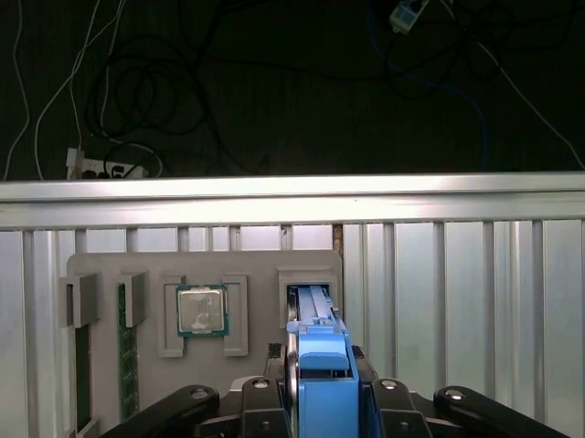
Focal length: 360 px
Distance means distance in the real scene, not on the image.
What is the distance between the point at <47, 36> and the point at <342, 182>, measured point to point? ~1266 mm
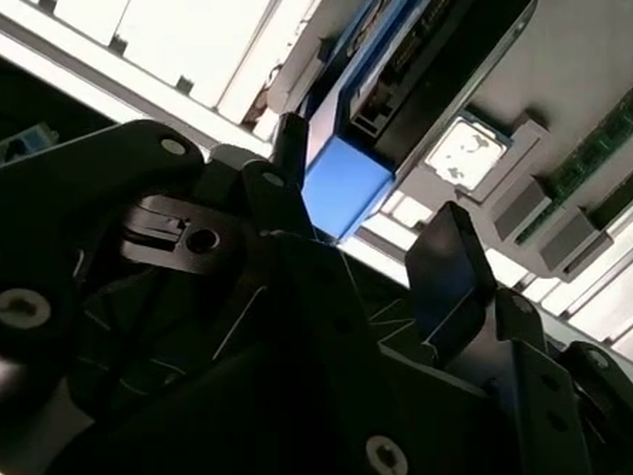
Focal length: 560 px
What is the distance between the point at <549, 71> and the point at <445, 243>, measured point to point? ~184 mm
